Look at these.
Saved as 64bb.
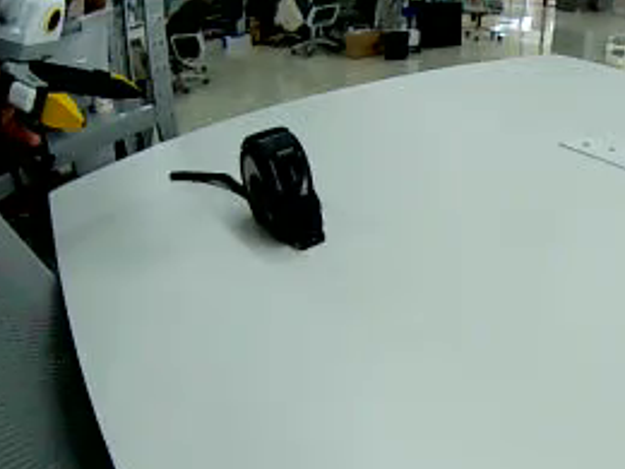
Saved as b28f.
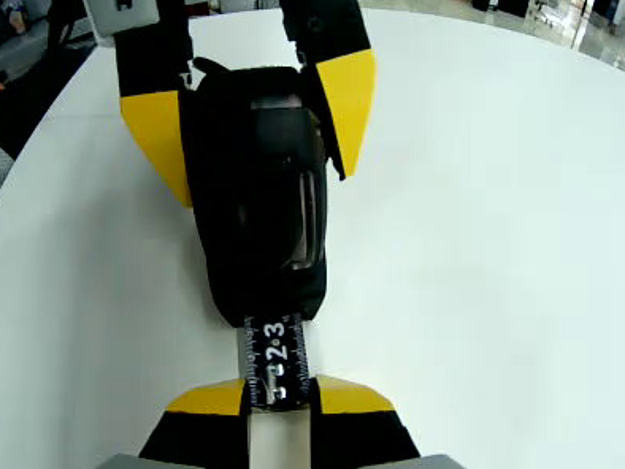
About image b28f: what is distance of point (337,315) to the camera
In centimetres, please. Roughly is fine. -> Approx. 15cm.
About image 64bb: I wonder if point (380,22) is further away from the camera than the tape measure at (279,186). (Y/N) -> Y.
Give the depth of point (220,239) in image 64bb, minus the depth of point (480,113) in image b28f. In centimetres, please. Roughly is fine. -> 22cm.
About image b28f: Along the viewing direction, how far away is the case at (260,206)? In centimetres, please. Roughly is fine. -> Approx. 10cm.
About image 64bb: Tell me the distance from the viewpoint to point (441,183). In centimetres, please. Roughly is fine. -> Approx. 52cm.
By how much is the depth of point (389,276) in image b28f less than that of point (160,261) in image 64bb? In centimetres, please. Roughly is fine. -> 30cm.
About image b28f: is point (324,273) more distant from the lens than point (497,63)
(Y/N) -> N.
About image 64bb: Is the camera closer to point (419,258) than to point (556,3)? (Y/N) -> Y.
